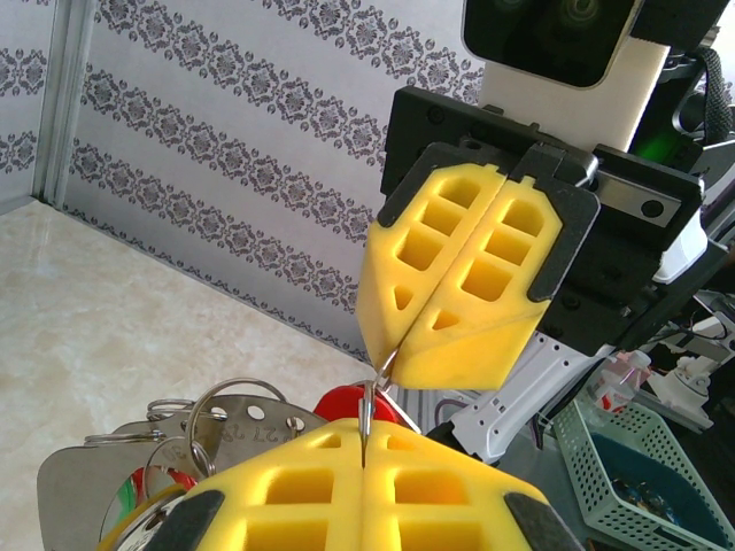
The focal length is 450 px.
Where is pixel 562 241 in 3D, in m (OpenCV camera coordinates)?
(0.053, -0.010, 0.117)

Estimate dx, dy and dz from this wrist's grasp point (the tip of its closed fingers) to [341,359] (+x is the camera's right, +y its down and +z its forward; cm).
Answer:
(-3.3, 10.8, 70.5)

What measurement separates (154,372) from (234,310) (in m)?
0.200

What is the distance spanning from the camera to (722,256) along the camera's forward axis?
403 mm

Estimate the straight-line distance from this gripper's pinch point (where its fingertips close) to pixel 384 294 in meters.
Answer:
0.037

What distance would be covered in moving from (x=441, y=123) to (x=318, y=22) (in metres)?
0.604

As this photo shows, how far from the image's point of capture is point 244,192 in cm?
79.0

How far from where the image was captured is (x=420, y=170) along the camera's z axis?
5.27 inches

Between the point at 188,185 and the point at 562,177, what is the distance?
2.535ft

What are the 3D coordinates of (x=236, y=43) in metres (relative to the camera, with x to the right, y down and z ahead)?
(-0.189, -0.361, 0.685)

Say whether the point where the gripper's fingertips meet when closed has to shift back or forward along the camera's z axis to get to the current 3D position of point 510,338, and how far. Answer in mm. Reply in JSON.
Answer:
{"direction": "forward", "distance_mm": 17}

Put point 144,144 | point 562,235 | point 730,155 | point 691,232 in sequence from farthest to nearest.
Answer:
point 144,144 → point 691,232 → point 730,155 → point 562,235

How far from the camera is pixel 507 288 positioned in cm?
11.2

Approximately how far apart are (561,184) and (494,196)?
0.020 metres

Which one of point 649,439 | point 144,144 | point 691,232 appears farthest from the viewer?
point 649,439

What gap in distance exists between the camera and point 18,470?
43.4 centimetres

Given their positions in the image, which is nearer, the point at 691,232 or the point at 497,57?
the point at 497,57

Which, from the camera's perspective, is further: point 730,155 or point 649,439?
point 649,439

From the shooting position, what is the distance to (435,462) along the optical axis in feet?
0.240

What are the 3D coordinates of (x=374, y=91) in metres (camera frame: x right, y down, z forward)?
(0.023, -0.286, 0.686)

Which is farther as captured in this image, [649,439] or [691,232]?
[649,439]

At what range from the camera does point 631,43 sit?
0.116 meters

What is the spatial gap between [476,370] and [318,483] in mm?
58

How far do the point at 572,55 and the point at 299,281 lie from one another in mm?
750

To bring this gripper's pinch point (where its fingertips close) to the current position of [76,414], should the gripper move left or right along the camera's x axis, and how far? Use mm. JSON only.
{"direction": "left", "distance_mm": 320}

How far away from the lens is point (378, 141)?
71.9 centimetres

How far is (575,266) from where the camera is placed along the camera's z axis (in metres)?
0.157
